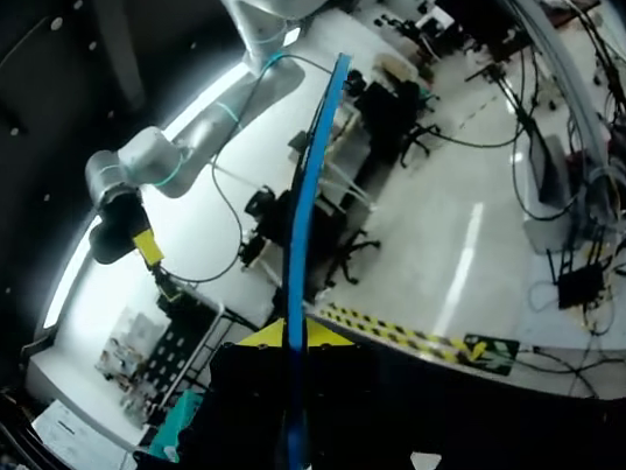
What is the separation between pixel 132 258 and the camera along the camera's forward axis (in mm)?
2432

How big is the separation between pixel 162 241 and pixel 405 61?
17.157ft

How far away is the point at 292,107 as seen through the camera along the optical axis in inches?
132.36

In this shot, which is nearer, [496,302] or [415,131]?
[496,302]

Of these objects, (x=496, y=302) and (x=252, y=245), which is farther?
(x=252, y=245)

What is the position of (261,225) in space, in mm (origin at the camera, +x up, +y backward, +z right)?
(70, -1847, -390)

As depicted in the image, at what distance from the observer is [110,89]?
1.633 meters

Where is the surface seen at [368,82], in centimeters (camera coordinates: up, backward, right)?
(209.6, -287.6, 80.9)

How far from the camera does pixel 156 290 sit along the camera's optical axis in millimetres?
2474

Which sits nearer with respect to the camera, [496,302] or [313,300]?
[496,302]

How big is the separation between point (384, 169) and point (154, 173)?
121.04 inches

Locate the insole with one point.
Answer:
[302,233]

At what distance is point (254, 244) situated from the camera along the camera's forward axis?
2.505 meters

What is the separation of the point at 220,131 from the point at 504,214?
4.663ft

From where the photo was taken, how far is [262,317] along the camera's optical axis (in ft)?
9.441

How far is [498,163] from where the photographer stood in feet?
4.267

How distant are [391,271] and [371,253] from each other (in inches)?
15.93

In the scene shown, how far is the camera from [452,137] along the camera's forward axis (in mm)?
2022
